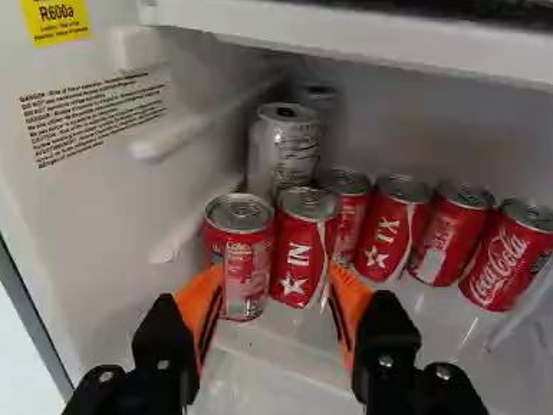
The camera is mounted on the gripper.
Question: Okay, and how long is the red can located at <526, 233>? Tell me briefly.
Answer: Around 107 millimetres long.

